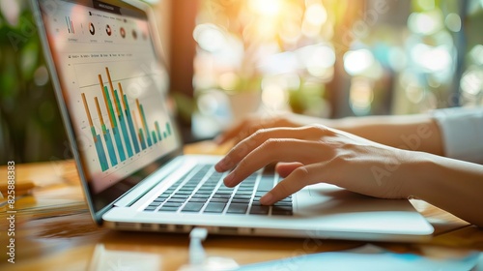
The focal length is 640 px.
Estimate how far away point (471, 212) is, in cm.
48.1
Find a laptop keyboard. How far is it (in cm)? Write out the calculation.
Position in the image: (219, 195)
Endpoints: (152, 201), (291, 197)
Apparent size = √((291 − 152)² + (201 − 197)²) = 139 px
Physical size ≈ 11.0 cm
Distance = focal length × physical size ÷ apparent size = 640 × 11.0 ÷ 139 = 50.6 cm
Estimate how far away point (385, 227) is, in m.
0.440
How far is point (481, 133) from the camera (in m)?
0.676
